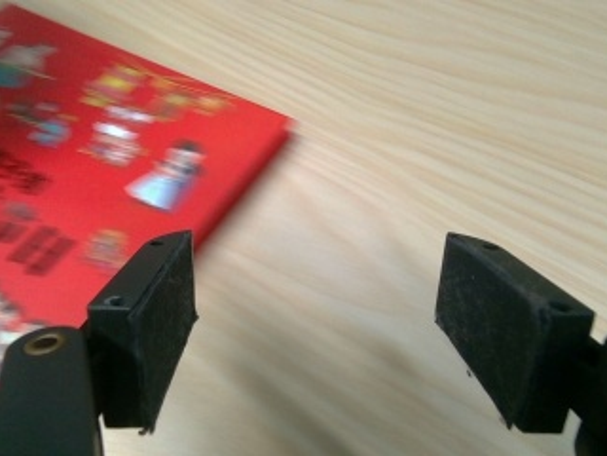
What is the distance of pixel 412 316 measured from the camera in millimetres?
128

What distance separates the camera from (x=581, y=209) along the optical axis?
14.8cm

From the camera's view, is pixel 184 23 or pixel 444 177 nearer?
pixel 444 177

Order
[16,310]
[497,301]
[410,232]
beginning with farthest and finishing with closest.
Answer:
[410,232] → [16,310] → [497,301]

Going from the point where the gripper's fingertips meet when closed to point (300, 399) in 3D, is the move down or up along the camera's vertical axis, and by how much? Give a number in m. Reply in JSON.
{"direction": "down", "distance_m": 0.041}

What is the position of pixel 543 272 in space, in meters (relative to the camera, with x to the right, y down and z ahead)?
(0.076, 0.014, 0.136)

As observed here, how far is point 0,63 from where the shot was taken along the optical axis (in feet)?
0.576

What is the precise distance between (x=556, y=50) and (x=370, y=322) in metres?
0.157

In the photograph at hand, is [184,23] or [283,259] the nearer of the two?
[283,259]

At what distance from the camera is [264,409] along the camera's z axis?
0.113 meters

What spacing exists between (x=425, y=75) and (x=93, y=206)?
147 mm

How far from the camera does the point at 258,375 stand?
0.118 meters

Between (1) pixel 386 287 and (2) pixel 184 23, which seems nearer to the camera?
(1) pixel 386 287

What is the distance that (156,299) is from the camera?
70 mm

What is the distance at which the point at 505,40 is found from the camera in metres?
0.196

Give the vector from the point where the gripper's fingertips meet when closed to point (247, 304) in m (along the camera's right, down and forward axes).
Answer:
(-0.019, 0.018, 0.017)

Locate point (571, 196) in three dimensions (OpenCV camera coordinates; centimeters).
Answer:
(9.4, -1.1, 15.1)

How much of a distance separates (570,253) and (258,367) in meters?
0.107

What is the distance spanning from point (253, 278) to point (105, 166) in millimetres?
68

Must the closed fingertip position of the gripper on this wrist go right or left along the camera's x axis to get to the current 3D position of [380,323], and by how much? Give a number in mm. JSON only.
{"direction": "right", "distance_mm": 22}

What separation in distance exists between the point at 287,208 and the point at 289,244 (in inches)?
0.58

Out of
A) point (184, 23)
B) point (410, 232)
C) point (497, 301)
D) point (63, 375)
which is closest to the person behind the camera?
point (63, 375)

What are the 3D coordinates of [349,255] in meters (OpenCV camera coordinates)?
(0.015, 0.009, 0.139)

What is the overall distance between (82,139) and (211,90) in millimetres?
54

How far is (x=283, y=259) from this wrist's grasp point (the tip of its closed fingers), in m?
0.027

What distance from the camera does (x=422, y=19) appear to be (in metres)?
0.206

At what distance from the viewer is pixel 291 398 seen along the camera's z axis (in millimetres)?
115
